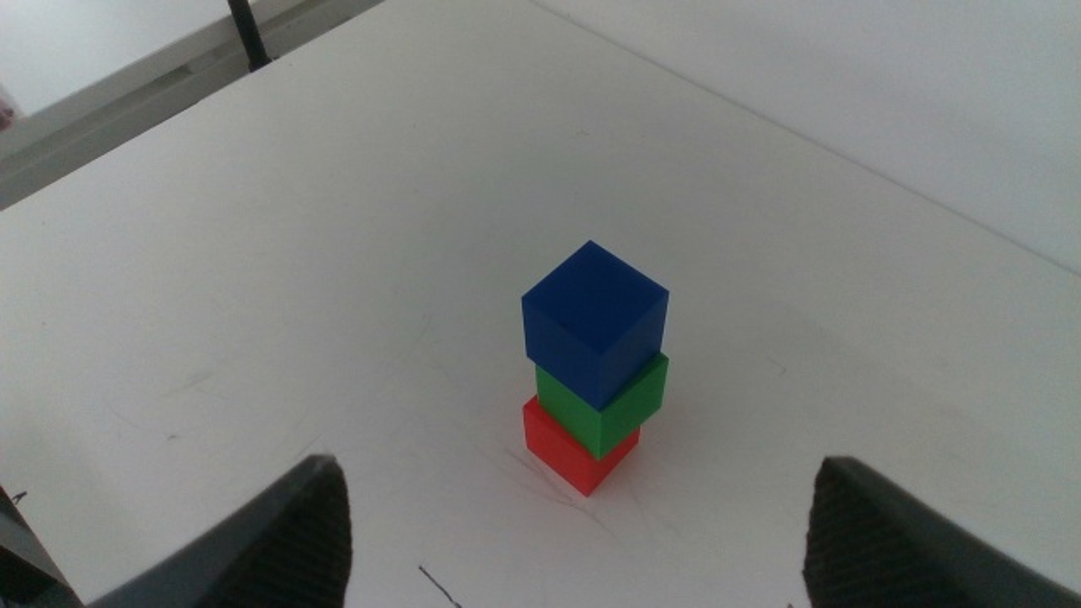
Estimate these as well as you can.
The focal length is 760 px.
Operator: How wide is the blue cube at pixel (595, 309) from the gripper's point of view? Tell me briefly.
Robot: My estimate is 2.6 inches.
